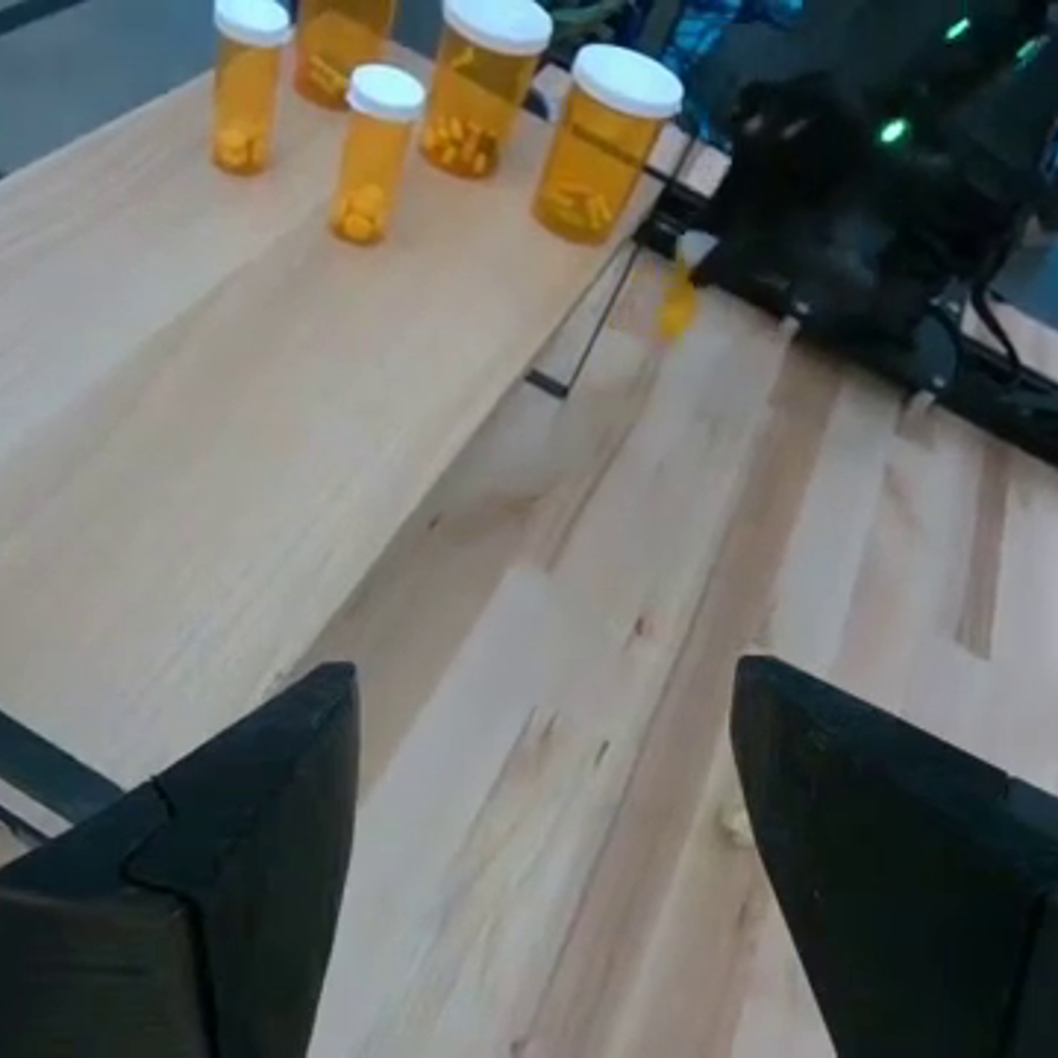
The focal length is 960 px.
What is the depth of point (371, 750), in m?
0.410
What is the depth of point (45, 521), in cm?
26.3
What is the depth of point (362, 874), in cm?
37.7
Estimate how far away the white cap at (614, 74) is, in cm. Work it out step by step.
Physical size ≈ 4.5 cm
Edges: (578, 56), (680, 107)
Size in pixels = sqrt((680 - 578)^2 + (107 - 56)^2) = 114 px
Distance = focal length * physical size / size in pixels = 960 * 4.5 / 114 = 37.9 cm
